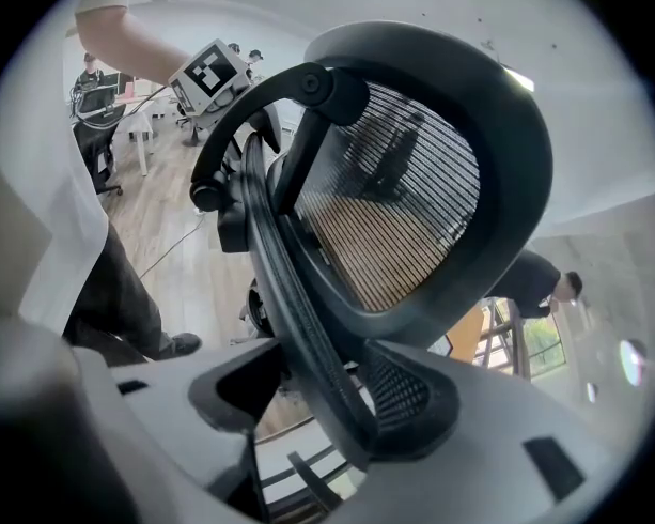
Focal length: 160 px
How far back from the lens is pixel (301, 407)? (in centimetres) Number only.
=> 77.4
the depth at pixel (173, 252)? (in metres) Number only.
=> 0.921
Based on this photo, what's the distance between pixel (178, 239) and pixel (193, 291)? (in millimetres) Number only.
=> 495
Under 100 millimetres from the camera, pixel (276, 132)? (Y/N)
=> N
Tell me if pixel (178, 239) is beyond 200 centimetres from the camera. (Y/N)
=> N
